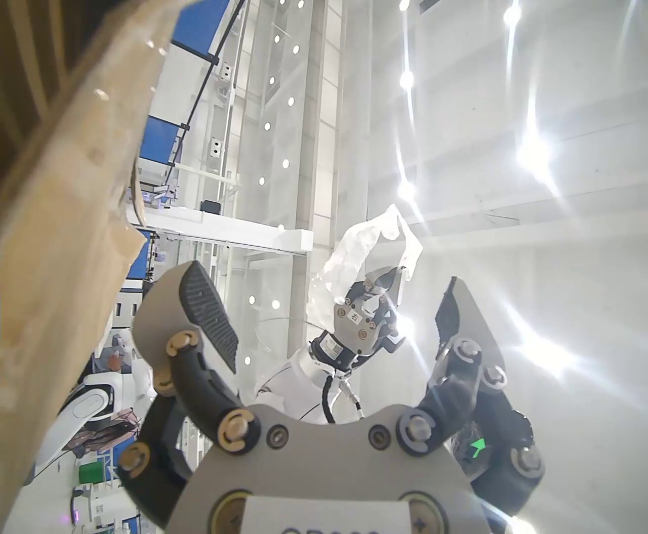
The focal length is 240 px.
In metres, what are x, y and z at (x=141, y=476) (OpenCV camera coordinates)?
(-0.053, 0.058, 0.062)

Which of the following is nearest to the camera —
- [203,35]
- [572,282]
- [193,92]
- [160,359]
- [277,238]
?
[160,359]

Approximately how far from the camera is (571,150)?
11.543 ft

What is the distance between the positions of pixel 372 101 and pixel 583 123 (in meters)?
4.435

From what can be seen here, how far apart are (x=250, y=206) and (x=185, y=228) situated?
2.022 metres

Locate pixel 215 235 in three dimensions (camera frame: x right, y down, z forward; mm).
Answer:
(-2816, -782, 5868)

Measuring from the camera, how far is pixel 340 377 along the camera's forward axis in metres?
0.312

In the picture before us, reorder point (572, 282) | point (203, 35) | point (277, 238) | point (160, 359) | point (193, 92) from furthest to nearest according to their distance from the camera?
point (277, 238) > point (572, 282) > point (193, 92) > point (203, 35) > point (160, 359)

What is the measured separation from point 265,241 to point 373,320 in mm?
6254

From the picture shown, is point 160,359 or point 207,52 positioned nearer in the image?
point 160,359

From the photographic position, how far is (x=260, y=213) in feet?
23.265

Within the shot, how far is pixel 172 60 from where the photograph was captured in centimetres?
232.7

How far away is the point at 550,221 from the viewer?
154.24 inches

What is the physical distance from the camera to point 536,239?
4.070m

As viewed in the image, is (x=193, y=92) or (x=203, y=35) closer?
(x=203, y=35)

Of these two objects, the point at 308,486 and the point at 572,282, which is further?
the point at 572,282

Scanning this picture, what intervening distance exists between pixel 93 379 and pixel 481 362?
2134 millimetres

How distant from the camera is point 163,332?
0.081 meters

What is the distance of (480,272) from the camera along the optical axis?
4713 millimetres

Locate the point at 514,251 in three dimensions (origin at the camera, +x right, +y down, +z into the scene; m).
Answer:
(3.357, -0.293, 4.319)

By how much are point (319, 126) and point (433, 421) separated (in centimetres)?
734.0

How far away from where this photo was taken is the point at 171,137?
3669 millimetres
